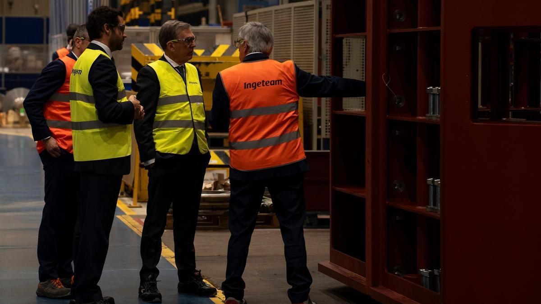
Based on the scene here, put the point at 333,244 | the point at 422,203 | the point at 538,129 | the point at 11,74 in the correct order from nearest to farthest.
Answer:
the point at 538,129 → the point at 422,203 → the point at 333,244 → the point at 11,74

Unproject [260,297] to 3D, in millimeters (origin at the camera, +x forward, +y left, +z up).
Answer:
(10752, 72, -1035)

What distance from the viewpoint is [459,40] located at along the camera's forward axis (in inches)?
317

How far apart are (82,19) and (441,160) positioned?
98.8ft

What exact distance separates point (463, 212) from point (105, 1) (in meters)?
27.7

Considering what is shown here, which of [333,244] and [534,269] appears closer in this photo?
[534,269]

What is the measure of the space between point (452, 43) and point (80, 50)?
3.47 meters

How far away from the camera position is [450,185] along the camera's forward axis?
818 cm

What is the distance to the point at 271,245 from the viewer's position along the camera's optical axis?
47.4 feet

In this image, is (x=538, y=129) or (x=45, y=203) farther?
(x=45, y=203)

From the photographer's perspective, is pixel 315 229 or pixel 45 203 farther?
pixel 315 229

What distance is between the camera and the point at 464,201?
816 cm

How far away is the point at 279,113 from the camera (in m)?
9.47

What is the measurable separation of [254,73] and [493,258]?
2162 millimetres

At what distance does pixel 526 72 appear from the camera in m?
11.2

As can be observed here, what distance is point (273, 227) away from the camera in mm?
16268

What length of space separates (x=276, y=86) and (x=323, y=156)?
21.9 feet

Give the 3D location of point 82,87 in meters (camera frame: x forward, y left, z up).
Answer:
(9.31, 1.16, 0.40)

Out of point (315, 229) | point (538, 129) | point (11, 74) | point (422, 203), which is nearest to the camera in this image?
point (538, 129)

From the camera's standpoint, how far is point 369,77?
9400 millimetres

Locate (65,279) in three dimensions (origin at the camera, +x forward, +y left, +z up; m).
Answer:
(10.90, 1.48, -0.92)

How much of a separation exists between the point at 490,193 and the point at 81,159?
2.73 metres

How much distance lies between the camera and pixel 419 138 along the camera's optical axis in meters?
9.10
